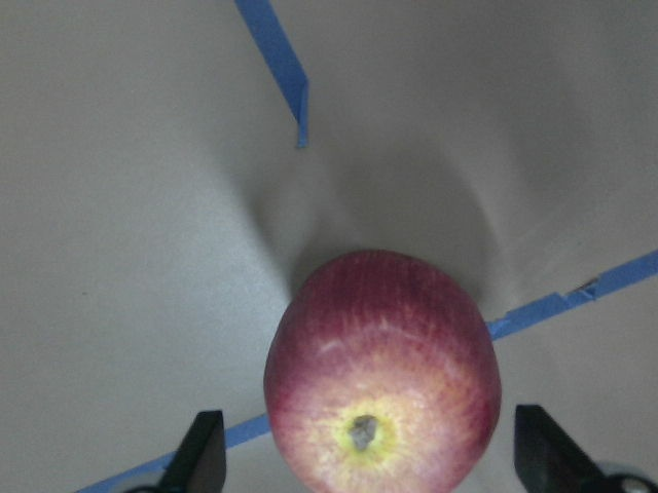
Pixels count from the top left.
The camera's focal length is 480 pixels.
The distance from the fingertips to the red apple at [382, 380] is 4.0 centimeters.
